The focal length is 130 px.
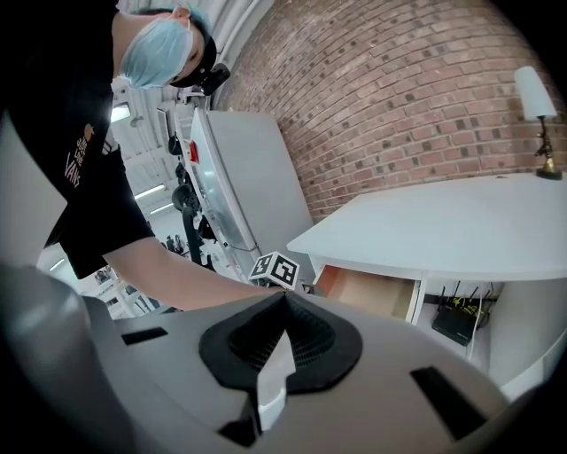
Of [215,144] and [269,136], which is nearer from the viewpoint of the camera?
[215,144]

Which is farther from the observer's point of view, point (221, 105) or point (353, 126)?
point (221, 105)

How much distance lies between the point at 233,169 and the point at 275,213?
0.35 meters

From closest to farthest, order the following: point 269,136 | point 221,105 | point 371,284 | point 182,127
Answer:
point 371,284
point 269,136
point 182,127
point 221,105

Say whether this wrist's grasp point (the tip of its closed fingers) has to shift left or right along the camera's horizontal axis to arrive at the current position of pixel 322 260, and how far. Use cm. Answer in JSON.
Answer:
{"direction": "right", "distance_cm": 12.5}

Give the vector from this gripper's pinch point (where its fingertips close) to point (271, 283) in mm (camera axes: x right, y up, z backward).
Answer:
(-19, -66, -143)

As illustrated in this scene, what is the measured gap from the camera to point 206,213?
1036mm

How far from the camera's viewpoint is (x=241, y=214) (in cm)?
68.7

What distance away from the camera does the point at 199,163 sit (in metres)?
0.76

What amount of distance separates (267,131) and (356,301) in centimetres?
105.1

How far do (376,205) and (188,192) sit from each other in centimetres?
101.8

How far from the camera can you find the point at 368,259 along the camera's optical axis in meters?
0.22

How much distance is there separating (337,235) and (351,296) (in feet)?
0.76

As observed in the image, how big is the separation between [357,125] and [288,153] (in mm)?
504

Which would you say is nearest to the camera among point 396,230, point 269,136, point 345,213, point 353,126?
point 396,230

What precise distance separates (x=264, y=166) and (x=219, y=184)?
304 mm

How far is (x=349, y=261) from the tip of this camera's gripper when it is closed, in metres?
0.19

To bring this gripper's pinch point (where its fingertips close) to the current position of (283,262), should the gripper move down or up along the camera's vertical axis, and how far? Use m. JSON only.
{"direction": "down", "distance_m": 0.030}

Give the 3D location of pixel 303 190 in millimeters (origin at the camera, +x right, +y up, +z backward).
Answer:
(153, 267, -1063)

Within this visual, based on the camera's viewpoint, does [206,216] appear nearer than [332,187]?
No

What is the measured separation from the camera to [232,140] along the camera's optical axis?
66.3 centimetres

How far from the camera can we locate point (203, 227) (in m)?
1.04

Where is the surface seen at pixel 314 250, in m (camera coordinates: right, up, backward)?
(0.074, -0.069, -0.326)

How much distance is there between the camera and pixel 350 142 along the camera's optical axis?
64.7cm

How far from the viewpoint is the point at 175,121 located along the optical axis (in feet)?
2.77

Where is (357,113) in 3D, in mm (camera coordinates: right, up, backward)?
(388, 581, -542)

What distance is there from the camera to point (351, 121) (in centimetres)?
58.7
